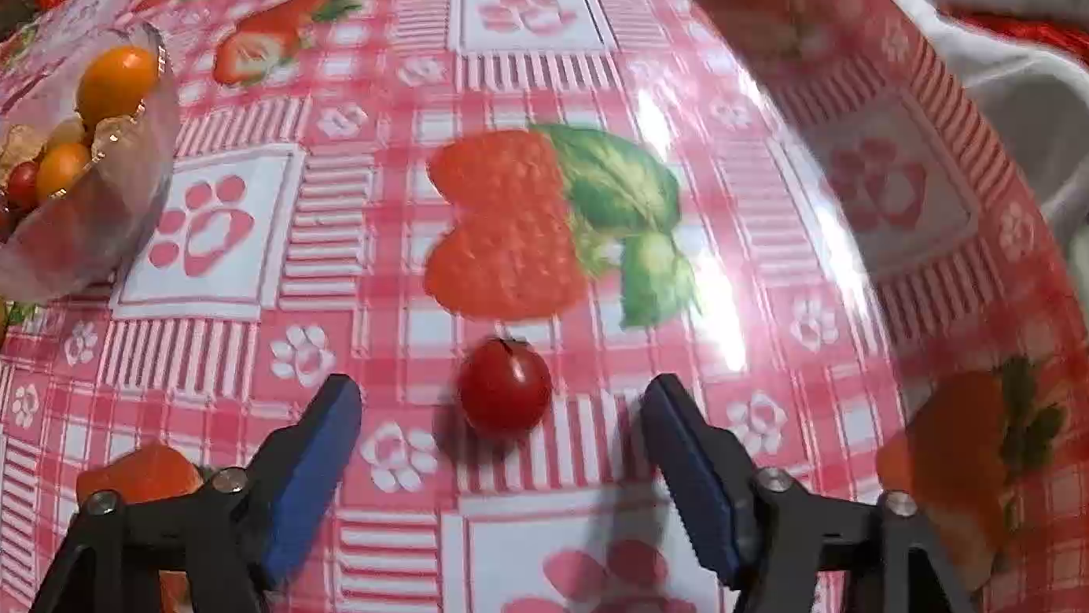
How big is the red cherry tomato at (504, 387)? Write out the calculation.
Physical size ≈ 2.3 cm
Opposite edges: (504, 339), (504, 436)
Size in pixels = 436 − 339 = 97 px
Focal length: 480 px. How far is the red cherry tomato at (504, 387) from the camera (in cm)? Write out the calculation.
Depth = focal length × physical size ÷ size in pixels = 480 × 2.3 ÷ 97 = 11.4 cm
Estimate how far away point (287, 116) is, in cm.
18.3
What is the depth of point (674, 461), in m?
0.09
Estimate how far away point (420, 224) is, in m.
0.15
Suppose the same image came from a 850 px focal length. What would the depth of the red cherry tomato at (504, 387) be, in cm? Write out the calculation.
Depth = focal length × physical size ÷ size in pixels = 850 × 2.3 ÷ 97 = 20.2 cm
